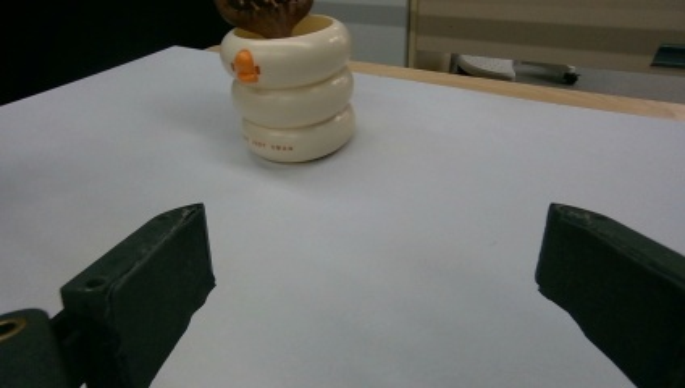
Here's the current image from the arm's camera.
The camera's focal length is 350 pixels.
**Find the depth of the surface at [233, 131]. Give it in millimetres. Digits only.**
354

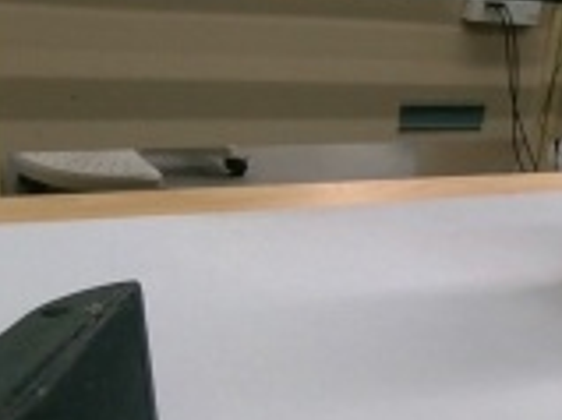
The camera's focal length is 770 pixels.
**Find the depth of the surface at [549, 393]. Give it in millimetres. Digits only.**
303

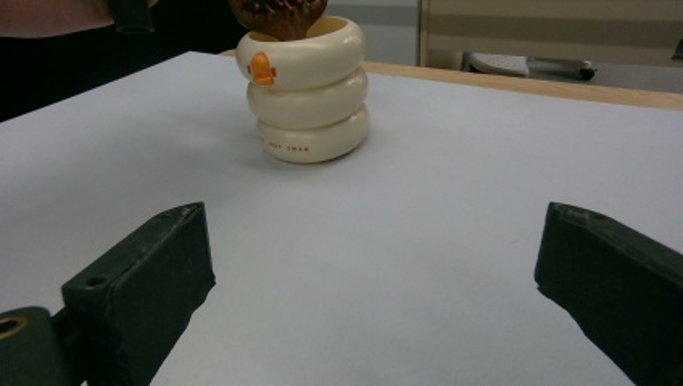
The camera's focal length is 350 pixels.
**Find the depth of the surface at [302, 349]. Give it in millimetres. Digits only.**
171

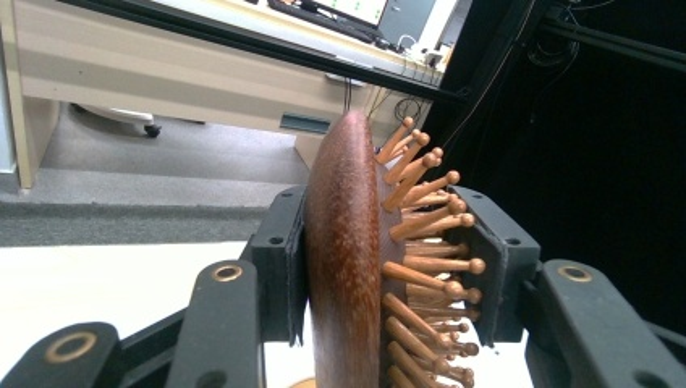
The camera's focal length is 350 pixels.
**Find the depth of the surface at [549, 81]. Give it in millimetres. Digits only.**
1223

